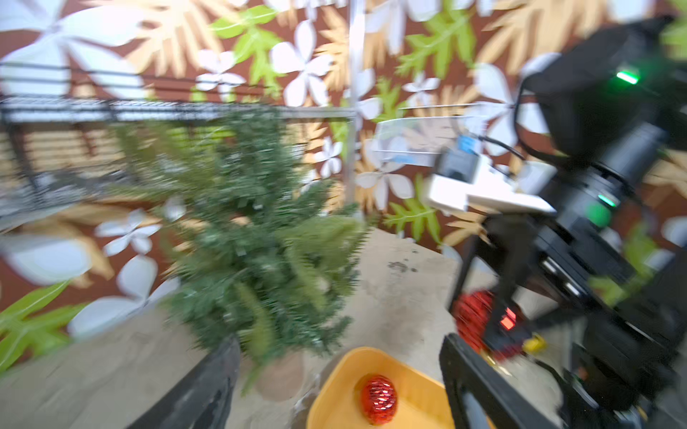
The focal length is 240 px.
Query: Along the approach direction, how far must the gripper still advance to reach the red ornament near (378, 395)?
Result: Still 13.2 cm.
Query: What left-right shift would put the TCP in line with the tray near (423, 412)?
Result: Maybe 12.2 cm to the right.
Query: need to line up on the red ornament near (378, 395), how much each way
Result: 5.1 cm to the right and 28.4 cm down in the gripper frame.
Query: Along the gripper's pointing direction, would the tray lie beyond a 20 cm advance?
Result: No.
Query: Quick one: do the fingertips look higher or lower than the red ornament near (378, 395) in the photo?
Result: The fingertips are higher in the photo.
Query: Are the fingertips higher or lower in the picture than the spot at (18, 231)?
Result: In the picture, the fingertips appear lower than the spot at (18, 231).
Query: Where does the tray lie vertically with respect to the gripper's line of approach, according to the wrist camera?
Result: The tray is 32.6 cm down.
